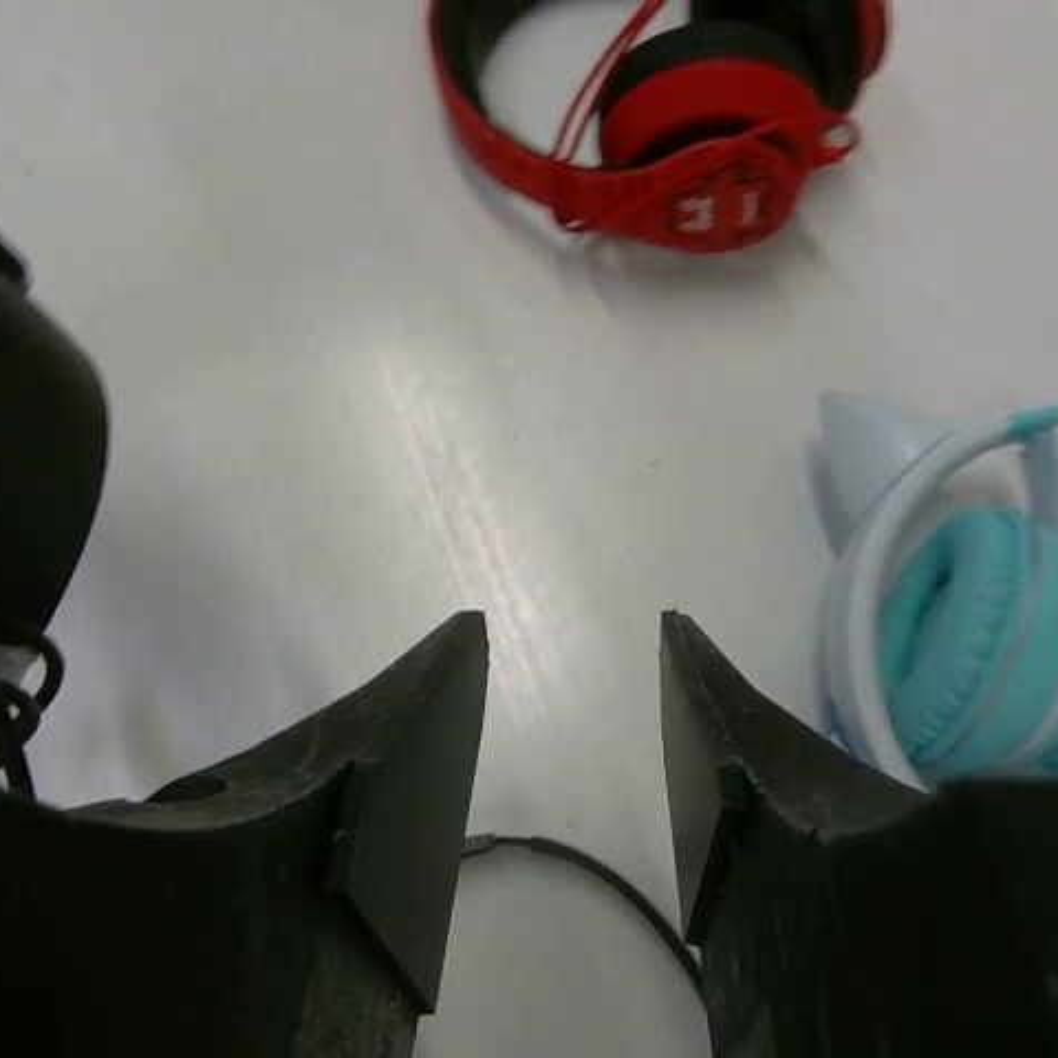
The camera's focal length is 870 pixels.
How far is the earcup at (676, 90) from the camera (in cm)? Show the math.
Actual span ~ 7.2 cm
Opposite edges: (601, 116), (795, 51)
Apparent span = sqrt((795 - 601)**2 + (116 - 51)**2) = 205 px
Depth = focal length * actual span / apparent span = 870 * 7.2 / 205 = 30.6 cm
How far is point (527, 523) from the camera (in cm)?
33.2
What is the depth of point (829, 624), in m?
0.297
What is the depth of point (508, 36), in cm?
39.8
